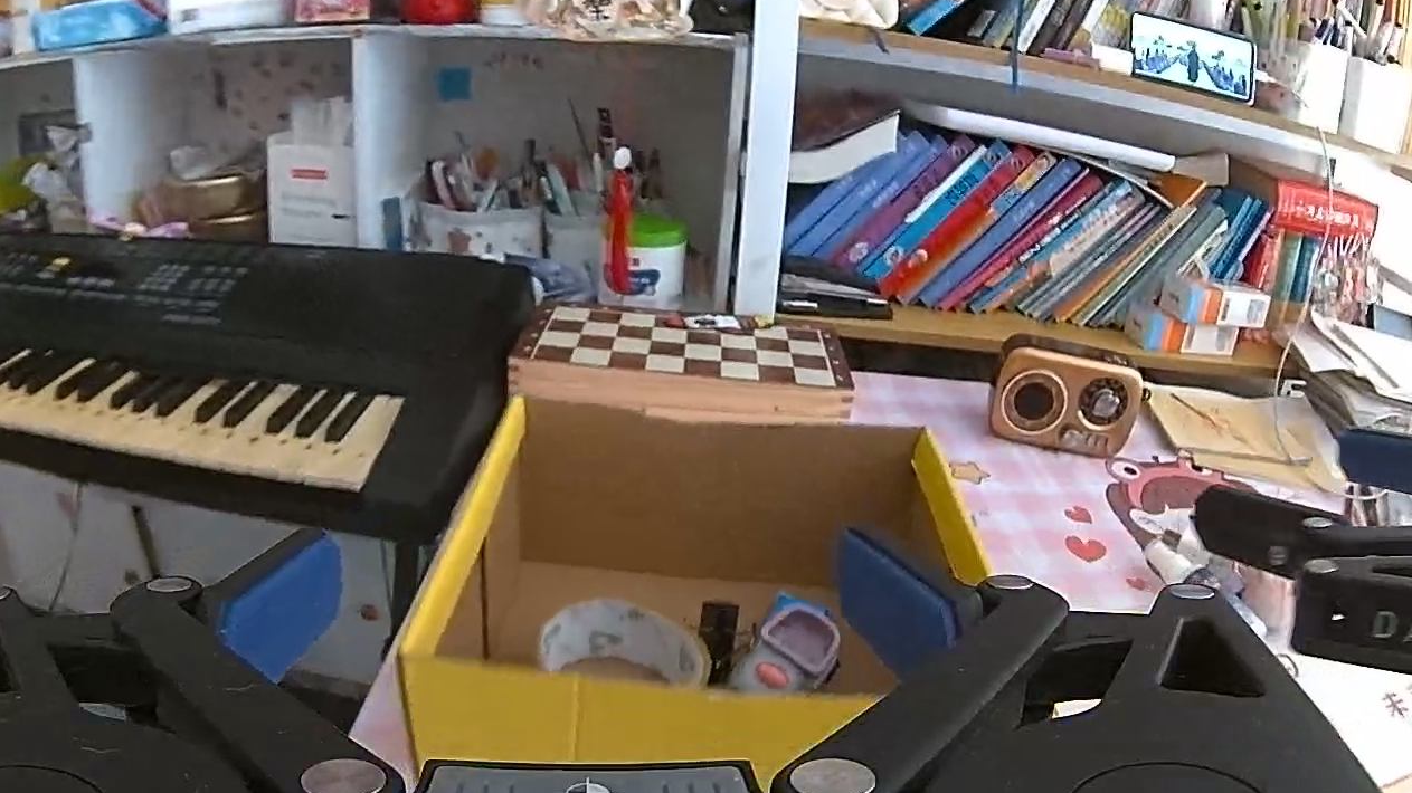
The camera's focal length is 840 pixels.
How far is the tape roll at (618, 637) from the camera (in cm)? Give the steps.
True size ~ 8.3 cm
Opposite edges: (540, 631), (703, 648)
Size in pixels = sqrt((703 - 540)**2 + (648 - 631)**2) = 164 px
Distance = focal length * true size / size in pixels = 840 * 8.3 / 164 = 42.5 cm
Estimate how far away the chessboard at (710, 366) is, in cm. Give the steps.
True size ~ 28.7 cm
Opposite edges: (514, 352), (850, 376)
Size in pixels = sqrt((850 - 514)**2 + (376 - 352)**2) = 337 px
Distance = focal length * true size / size in pixels = 840 * 28.7 / 337 = 71.5 cm
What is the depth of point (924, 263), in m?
0.847
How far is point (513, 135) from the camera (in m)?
1.039
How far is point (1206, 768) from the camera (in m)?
0.050
